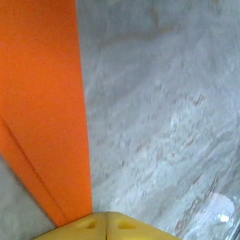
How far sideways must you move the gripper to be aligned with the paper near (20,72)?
left by 2.1 cm
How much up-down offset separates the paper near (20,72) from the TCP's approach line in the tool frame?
up by 5.8 cm
